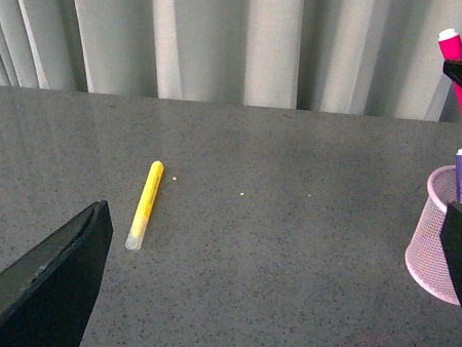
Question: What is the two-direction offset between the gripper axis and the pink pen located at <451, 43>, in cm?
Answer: right: 15.5 centimeters, then down: 2.6 centimeters

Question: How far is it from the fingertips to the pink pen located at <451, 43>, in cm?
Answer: 27.2 centimeters

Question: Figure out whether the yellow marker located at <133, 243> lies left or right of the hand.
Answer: left

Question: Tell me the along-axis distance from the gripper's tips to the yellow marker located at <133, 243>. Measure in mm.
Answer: 221 millimeters

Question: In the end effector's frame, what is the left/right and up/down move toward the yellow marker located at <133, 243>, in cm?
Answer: left: 10.9 centimeters, then down: 23.1 centimeters

